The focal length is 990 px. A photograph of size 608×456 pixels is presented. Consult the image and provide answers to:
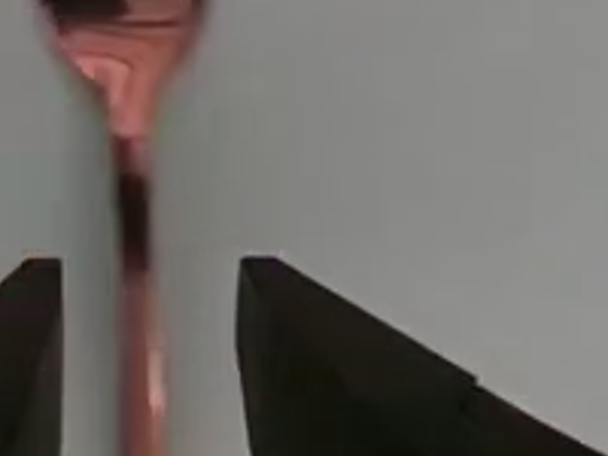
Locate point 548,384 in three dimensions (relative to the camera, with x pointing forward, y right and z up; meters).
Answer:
(0.166, 0.035, -0.023)

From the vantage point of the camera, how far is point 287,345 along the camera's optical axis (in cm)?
9.0

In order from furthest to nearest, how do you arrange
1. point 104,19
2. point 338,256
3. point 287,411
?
point 338,256 → point 104,19 → point 287,411

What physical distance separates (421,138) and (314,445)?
0.235 feet

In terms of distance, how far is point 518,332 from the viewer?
16.2 cm

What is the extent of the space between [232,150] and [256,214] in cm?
1.0

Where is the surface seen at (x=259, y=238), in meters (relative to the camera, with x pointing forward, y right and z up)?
(0.146, -0.007, -0.001)

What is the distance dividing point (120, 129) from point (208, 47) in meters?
0.017

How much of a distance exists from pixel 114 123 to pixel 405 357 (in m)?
0.063

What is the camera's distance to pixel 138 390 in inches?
5.62

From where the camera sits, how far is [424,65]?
146 mm

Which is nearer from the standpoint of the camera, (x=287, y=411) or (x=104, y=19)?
(x=287, y=411)

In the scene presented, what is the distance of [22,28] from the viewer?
0.420 feet

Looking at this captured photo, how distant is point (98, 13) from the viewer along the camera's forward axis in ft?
0.425

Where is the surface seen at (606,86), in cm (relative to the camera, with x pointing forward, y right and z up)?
(15.6, 4.2, 2.1)

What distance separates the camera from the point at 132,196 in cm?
13.7

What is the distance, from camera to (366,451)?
0.077 m

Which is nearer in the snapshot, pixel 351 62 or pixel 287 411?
pixel 287 411

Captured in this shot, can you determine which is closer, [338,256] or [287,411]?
[287,411]

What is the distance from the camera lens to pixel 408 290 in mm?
155

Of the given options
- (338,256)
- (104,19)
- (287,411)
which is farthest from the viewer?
(338,256)

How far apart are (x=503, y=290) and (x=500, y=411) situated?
0.273 ft

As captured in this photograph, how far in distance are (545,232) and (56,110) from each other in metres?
0.075
